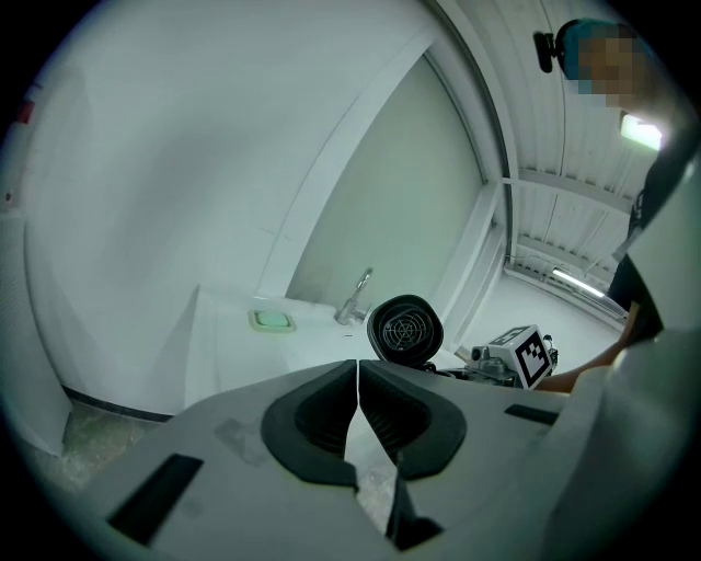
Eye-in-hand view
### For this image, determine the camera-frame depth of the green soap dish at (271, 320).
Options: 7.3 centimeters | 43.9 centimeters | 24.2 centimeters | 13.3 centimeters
43.9 centimeters

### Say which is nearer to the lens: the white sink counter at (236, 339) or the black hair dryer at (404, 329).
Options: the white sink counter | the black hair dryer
the black hair dryer

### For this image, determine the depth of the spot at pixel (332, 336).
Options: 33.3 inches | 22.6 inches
22.6 inches

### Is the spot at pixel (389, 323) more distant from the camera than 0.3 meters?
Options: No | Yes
No

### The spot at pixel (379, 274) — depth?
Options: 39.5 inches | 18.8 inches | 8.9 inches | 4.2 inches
39.5 inches

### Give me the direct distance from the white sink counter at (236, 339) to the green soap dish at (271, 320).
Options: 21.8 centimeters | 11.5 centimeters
11.5 centimeters

